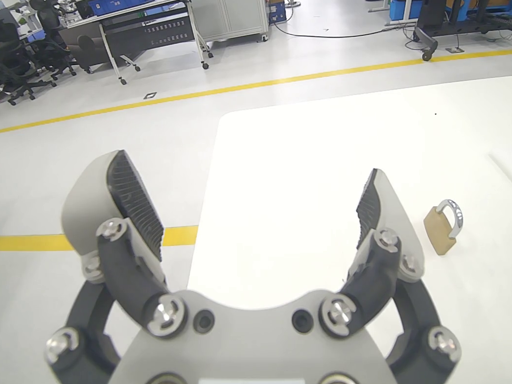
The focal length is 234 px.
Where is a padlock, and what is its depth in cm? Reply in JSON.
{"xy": [438, 232], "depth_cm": 25.4}
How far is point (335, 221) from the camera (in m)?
0.307
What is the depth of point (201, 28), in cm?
300.0
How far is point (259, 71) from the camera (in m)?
2.404
